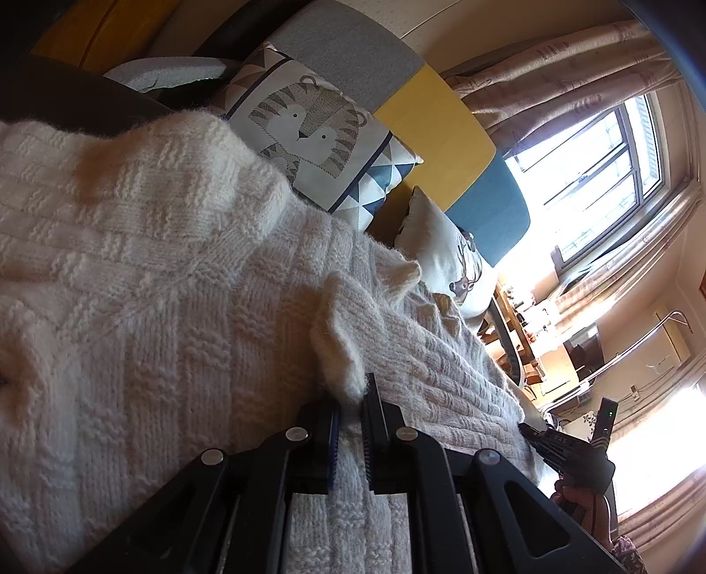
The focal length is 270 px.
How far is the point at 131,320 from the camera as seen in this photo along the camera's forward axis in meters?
0.069

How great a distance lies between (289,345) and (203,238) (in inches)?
2.43

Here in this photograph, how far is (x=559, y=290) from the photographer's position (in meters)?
1.374

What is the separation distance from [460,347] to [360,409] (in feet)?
0.647

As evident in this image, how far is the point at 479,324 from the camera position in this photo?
0.905 metres

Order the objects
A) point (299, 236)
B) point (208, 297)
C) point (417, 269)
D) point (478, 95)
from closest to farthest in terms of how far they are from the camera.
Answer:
point (208, 297), point (299, 236), point (417, 269), point (478, 95)

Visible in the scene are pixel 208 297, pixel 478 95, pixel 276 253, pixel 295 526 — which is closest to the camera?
pixel 295 526

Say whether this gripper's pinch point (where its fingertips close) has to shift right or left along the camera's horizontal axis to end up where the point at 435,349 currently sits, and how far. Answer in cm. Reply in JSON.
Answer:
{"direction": "right", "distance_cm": 6.5}

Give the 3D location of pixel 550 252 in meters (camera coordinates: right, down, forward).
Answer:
(1.271, -0.348, 1.320)

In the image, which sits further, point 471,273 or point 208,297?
point 471,273

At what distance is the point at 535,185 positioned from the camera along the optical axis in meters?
1.039

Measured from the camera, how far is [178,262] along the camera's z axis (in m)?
0.093

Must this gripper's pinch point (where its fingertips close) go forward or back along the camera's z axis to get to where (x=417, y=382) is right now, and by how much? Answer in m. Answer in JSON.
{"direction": "forward", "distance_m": 0.025}

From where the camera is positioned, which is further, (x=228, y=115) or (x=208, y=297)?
(x=228, y=115)

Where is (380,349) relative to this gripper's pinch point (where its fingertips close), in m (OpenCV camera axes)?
(0.018, -0.013, 0.010)

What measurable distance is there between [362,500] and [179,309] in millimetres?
104

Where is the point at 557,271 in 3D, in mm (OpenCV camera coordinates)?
(1414, -243, 1404)

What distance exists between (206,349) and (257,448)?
1.54 inches

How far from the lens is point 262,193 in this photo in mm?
137

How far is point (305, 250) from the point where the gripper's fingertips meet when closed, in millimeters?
76

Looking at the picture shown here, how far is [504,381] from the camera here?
1.035 feet

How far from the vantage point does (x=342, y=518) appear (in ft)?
0.265

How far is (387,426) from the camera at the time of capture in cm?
8.5

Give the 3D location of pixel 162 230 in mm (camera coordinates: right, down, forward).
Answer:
(-77, -32, 91)

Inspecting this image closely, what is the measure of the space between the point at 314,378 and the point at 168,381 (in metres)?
0.061

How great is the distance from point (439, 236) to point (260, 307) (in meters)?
0.684
